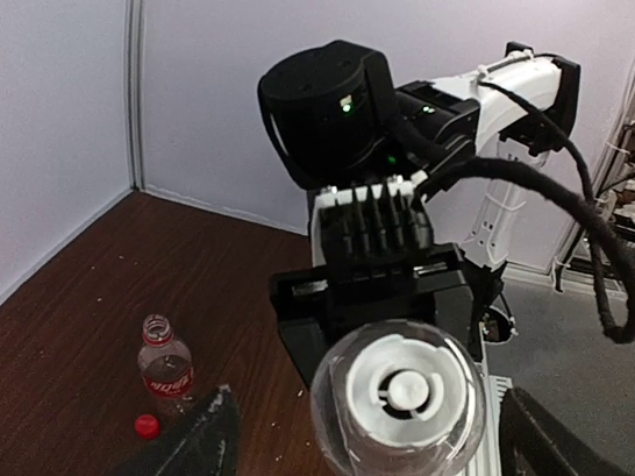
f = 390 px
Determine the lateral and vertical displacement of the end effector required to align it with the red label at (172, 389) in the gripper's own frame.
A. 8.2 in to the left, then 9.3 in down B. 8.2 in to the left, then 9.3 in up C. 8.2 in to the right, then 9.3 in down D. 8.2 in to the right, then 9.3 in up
A

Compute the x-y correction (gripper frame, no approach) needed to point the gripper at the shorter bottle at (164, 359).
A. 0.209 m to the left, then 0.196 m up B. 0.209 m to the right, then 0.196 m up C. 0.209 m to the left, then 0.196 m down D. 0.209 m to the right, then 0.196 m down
C

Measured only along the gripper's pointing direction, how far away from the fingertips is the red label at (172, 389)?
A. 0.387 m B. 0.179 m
B

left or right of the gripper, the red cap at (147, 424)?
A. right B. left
B

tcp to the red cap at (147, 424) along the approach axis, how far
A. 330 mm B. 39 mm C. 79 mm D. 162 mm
D

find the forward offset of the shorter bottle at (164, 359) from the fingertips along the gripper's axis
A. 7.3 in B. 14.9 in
A

